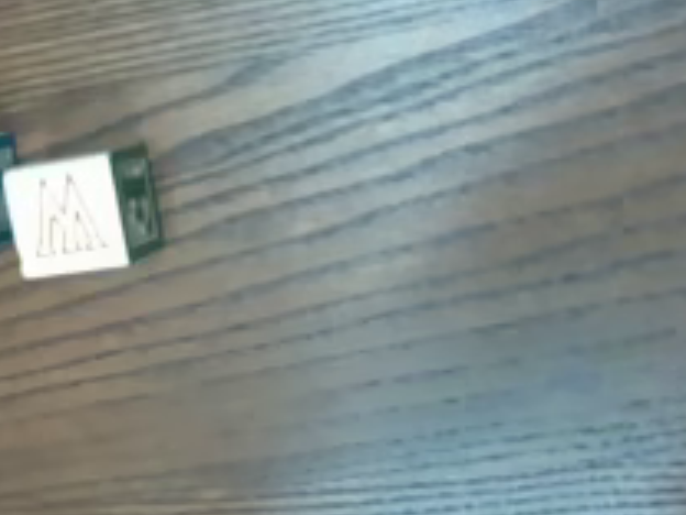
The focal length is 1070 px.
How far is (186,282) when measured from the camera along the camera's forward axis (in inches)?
11.82

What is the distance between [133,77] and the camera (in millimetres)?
291

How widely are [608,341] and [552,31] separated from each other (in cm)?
8.0

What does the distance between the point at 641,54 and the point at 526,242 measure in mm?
53

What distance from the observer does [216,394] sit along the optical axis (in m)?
0.306

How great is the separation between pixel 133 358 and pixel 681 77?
16.3 cm

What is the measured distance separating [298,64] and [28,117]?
7.9 cm

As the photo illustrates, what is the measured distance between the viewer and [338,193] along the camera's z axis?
28.9cm

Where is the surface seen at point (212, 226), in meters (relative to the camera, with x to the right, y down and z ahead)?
(-0.037, -0.009, 0.296)

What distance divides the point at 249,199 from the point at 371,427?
72 mm

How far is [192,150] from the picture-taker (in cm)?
29.2

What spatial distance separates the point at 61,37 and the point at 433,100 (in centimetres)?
10.4

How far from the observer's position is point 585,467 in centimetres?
29.4

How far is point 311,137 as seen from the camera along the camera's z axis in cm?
28.7

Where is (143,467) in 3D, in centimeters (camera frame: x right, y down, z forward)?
(-6.0, 6.3, 31.4)

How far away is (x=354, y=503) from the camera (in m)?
0.306

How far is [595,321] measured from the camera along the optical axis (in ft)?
0.937

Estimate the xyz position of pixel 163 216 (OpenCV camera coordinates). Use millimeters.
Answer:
(-51, -12, 297)
